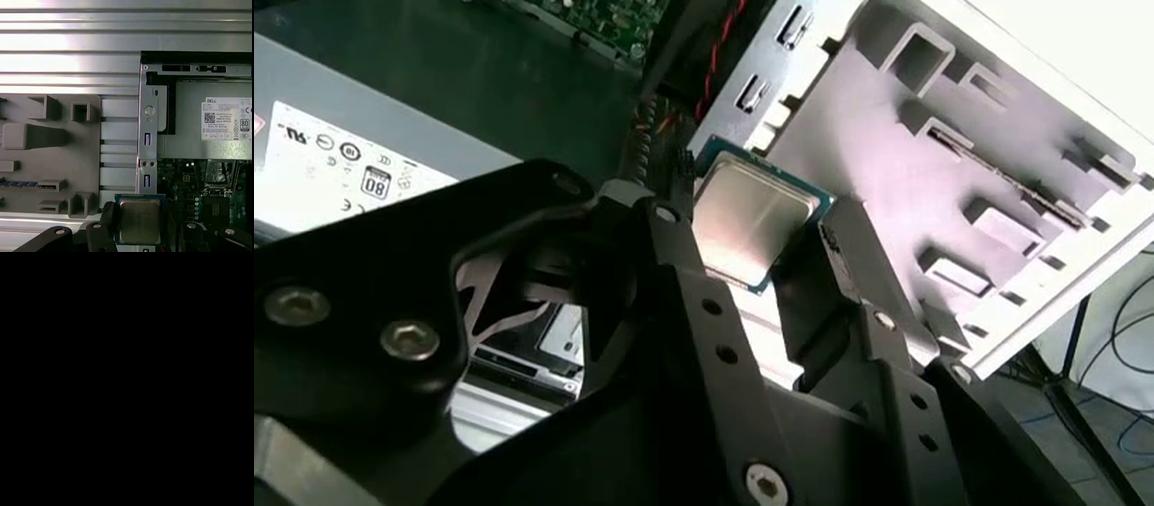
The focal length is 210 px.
Where along the depth axis is the cpu at pixel 138,218, counting from the camera? Reply in plain English. -> The camera's distance to the cpu at pixel 138,218 comes out to 14.6 centimeters.
Where along the depth axis is pixel 150,241, counting from the camera? Reply in plain English. -> The camera's distance to pixel 150,241 comes out to 14.5 centimeters.
Where along the depth axis is pixel 100,102, counting from the camera? Reply in plain English. -> The camera's distance to pixel 100,102 comes out to 36.5 centimeters.
Where along the depth axis is pixel 9,191, counting from the camera? Reply in plain English. -> The camera's distance to pixel 9,191 comes out to 36.2 centimeters.
Where along the depth axis is pixel 57,34, counting from the camera? Reply in plain English. -> The camera's distance to pixel 57,34 comes out to 38.2 centimeters.
